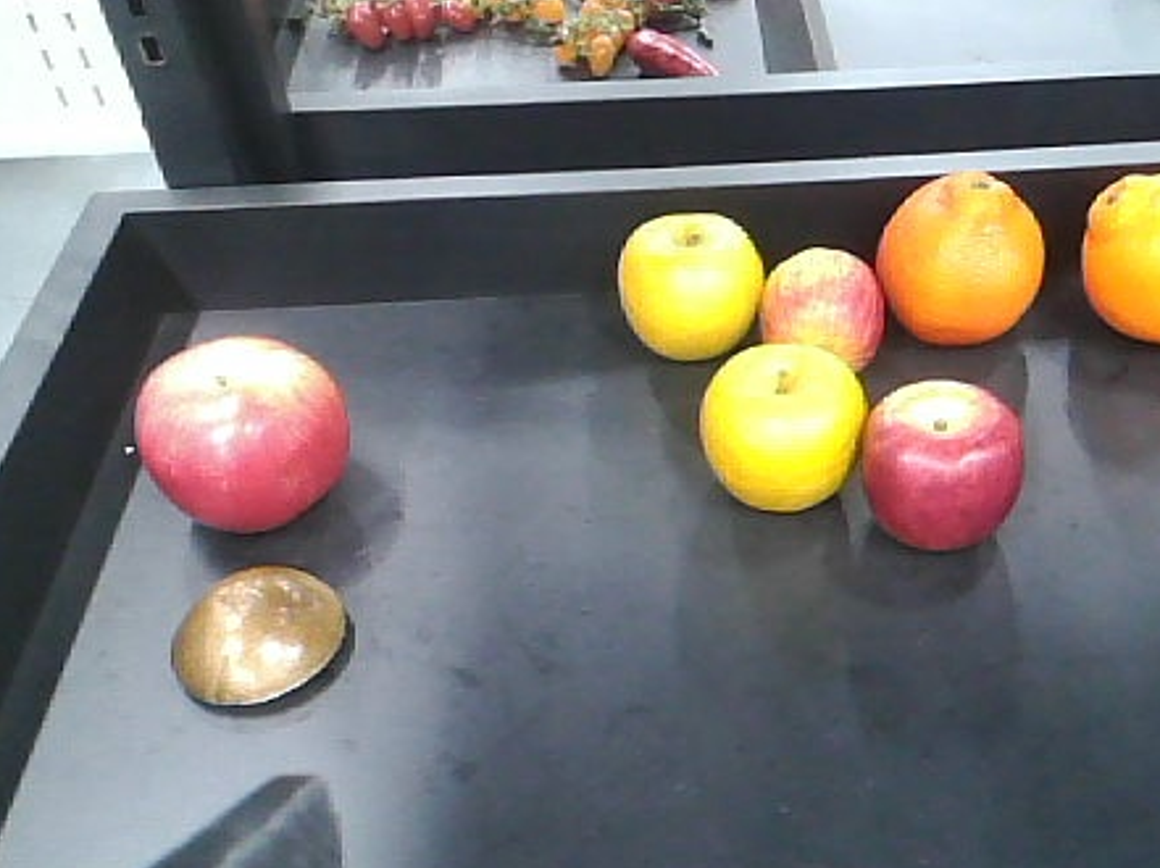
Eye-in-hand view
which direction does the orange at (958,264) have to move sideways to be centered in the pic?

Left.

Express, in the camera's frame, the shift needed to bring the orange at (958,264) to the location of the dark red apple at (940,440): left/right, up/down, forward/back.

2.4 centimetres to the left / 10.0 centimetres down / 10.2 centimetres back.

